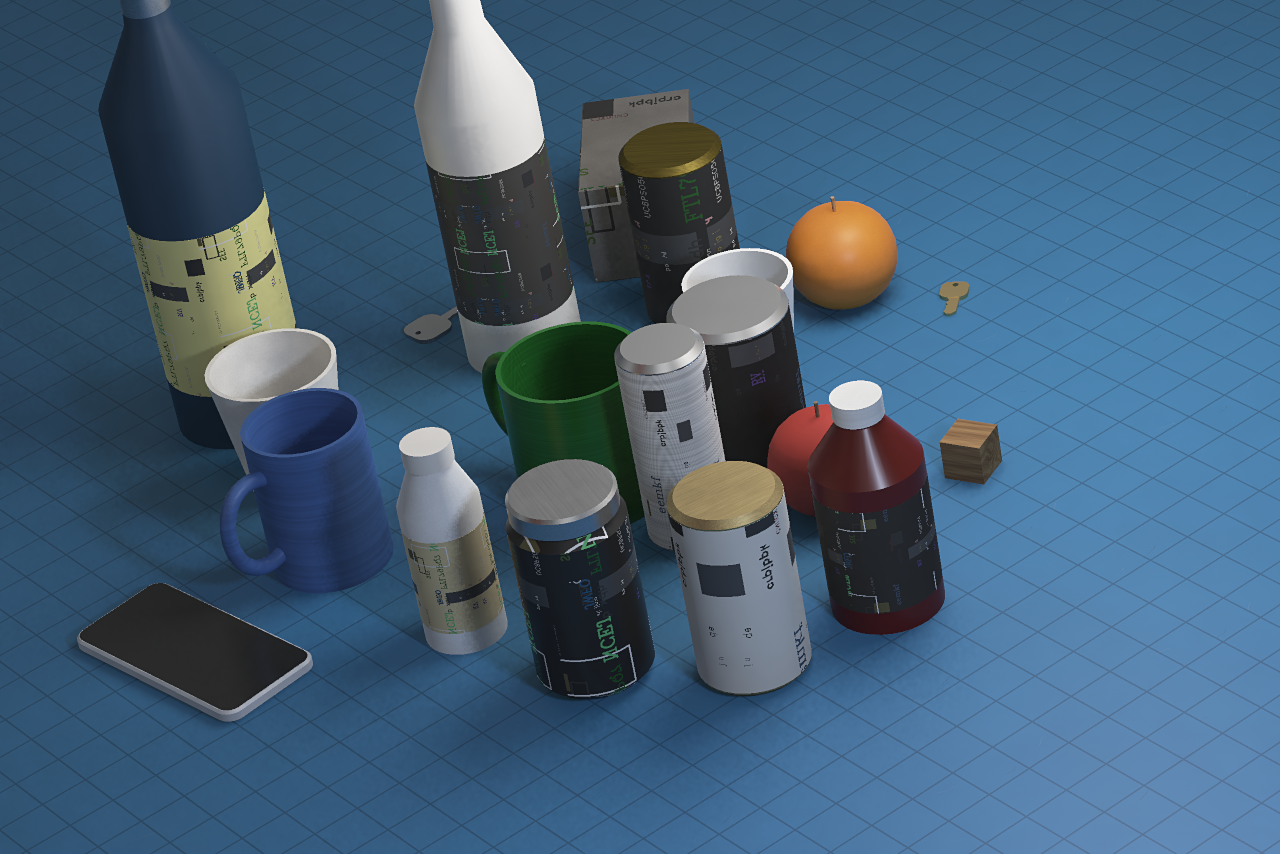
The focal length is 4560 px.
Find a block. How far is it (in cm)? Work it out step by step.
Position in the image: (970, 451)
Edges: (940, 446), (1001, 456)
Span in pixels = sqrt((1001 - 940)**2 + (456 - 446)**2) = 62 px
Actual span ~ 3.8 cm
Depth = focal length * actual span / span in pixels = 4560 * 3.8 / 62 = 279.5 cm
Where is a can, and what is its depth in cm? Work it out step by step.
Position in the image: (675, 206)
Edges: (631, 229), (732, 210)
Span in pixels = sqrt((732 - 631)**2 + (229 - 210)**2) = 103 px
Actual span ~ 6.5 cm
Depth = focal length * actual span / span in pixels = 4560 * 6.5 / 103 = 287.8 cm
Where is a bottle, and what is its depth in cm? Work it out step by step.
Position in the image: (874, 517)
Edges: (852, 381), (894, 632)
Span in pixels = sqrt((894 - 852)**2 + (632 - 381)**2) = 254 px
Actual span ~ 15.1 cm
Depth = focal length * actual span / span in pixels = 4560 * 15.1 / 254 = 271.1 cm
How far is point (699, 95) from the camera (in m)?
3.18
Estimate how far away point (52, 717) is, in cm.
267.4
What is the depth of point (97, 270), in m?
3.11
